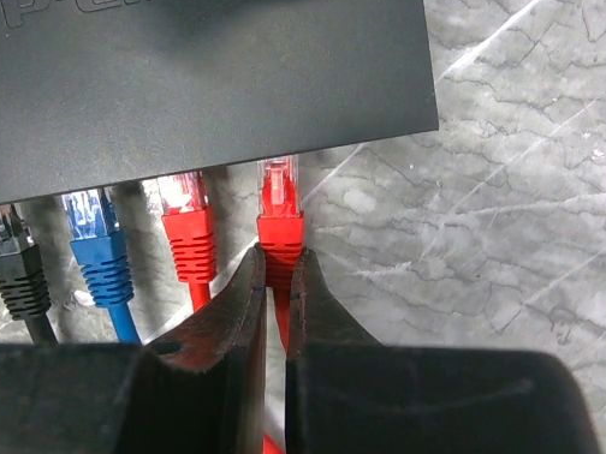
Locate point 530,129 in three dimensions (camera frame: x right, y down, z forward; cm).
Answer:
(6.9, -3.0, 14.3)

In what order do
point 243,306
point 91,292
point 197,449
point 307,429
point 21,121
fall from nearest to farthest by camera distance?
1. point 307,429
2. point 197,449
3. point 243,306
4. point 21,121
5. point 91,292

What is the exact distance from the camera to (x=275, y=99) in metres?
0.117

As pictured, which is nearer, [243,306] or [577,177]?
[243,306]

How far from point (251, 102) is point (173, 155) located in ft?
0.081

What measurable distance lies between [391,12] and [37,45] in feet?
0.292

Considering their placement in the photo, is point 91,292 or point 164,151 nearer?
point 164,151

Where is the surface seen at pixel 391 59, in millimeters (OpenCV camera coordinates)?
(22, -41, 115)

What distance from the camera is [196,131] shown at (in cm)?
12.0

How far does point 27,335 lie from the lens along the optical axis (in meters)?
0.165

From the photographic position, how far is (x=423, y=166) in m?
0.146

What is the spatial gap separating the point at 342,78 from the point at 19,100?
83mm

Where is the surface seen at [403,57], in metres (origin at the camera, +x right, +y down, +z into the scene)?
(0.025, -0.042, 0.114)

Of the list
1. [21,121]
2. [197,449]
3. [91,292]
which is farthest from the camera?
[91,292]

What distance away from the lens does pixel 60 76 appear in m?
0.118

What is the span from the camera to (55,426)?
0.031m

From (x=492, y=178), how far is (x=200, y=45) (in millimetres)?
95

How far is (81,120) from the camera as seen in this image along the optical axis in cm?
12.0

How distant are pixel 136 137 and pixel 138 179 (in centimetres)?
1.1

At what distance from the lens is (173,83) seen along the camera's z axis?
11.7 centimetres

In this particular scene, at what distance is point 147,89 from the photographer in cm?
11.8

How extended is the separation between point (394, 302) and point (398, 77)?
74 millimetres

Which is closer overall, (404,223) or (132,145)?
(132,145)
